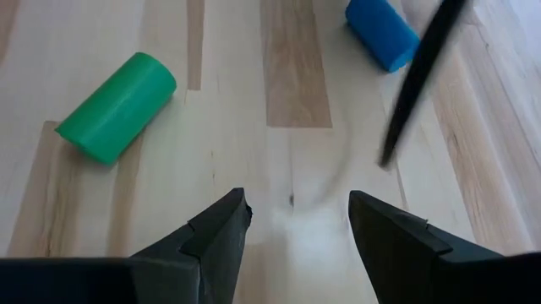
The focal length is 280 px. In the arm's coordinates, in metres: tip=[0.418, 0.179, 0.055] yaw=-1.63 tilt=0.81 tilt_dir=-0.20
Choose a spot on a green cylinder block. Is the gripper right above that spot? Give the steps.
Green cylinder block: at (118, 106)
Going straight down, the gripper lands at: (278, 226)
Error right in the picture ≈ -0.088 m
Error up in the picture ≈ 0.054 m
Picture right, in the arm's axes = (cos(yaw), sin(yaw)) = (cos(-1.63), sin(-1.63)) = (-0.059, -0.998)
Picture up, in the arm's axes = (-sin(yaw), cos(yaw)) = (0.998, -0.059)
Move = error right × picture right + error up × picture up = -0.088 × (-0.059, -0.998) + 0.054 × (0.998, -0.059) = (0.059, 0.085) m
New position = tip + move = (0.418, 0.179) + (0.059, 0.085) = (0.477, 0.264) m
Length of the move = √(0.059² + 0.085²) = 0.103 m
Lined up (within 0.02 m)? 0.103 ≥ 0.02, so no
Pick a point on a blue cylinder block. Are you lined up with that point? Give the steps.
Blue cylinder block: at (380, 31)
Going straight down, the gripper lands at: (278, 226)
Error right in the picture ≈ 0.074 m
Error up in the picture ≈ 0.140 m
Picture right, in the arm's axes = (cos(yaw), sin(yaw)) = (cos(-1.63), sin(-1.63)) = (-0.059, -0.998)
Picture up, in the arm's axes = (-sin(yaw), cos(yaw)) = (0.998, -0.059)
Move = error right × picture right + error up × picture up = 0.074 × (-0.059, -0.998) + 0.140 × (0.998, -0.059) = (0.135, -0.082) m
New position = tip + move = (0.418, 0.179) + (0.135, -0.082) = (0.553, 0.097) m
Length of the move = √(0.135² + (-0.082)²) = 0.158 m
Lined up (within 0.02 m)? 0.158 ≥ 0.02, so no
